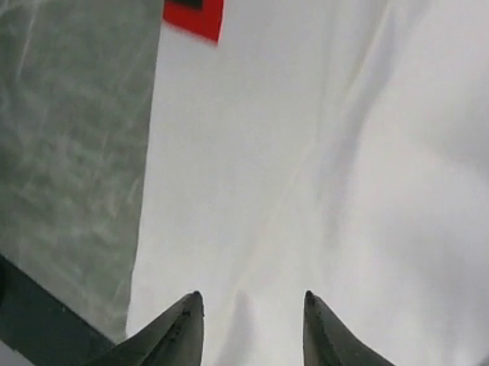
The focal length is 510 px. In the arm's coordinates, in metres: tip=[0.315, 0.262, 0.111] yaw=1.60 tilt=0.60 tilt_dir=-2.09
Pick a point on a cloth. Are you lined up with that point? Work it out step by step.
Cloth: at (420, 123)
Where the gripper would land if lowered vertically: (376, 175)
Error right in the picture ≈ 0.016 m
Error up in the picture ≈ 0.027 m
Picture right, in the arm's axes = (cos(yaw), sin(yaw)) = (cos(1.60), sin(1.60)) = (-0.029, 1.000)
Picture up, in the arm's axes = (-sin(yaw), cos(yaw)) = (-1.000, -0.029)
Move = error right · picture right + error up · picture up = 0.016 · (-0.029, 1.000) + 0.027 · (-1.000, -0.029) = (-0.027, 0.015) m
Goal = tip + move = (0.315, 0.262) + (-0.027, 0.015) = (0.288, 0.277) m
Length of the move = √((-0.027)² + 0.015²) = 0.031 m
Lined up (within 0.02 m)? 0.031 ≥ 0.02, so no
